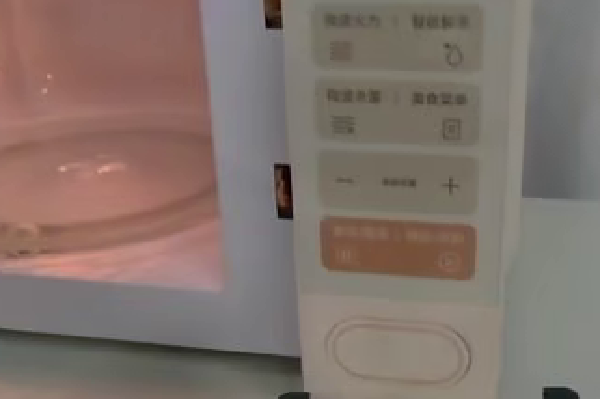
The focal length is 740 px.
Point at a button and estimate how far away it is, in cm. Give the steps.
Location: (412, 353)
Endpoints: (326, 345), (469, 356)
Apparent span = √((469 - 326)² + (356 - 345)²) = 143 px
Actual span ≈ 5.7 cm
Depth = focal length × actual span / apparent span = 740 × 5.7 / 143 = 29.5 cm
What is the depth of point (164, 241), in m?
0.379
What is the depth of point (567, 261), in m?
0.454
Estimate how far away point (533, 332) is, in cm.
38.1
